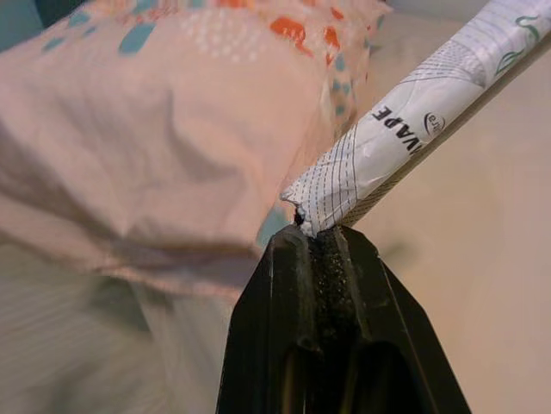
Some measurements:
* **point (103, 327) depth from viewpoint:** 0.82 metres.
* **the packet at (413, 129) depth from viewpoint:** 0.09 metres.
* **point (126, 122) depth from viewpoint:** 0.25 metres.
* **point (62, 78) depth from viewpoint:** 0.27 metres.
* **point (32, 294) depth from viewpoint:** 0.86 metres.
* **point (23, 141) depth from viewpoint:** 0.27 metres.
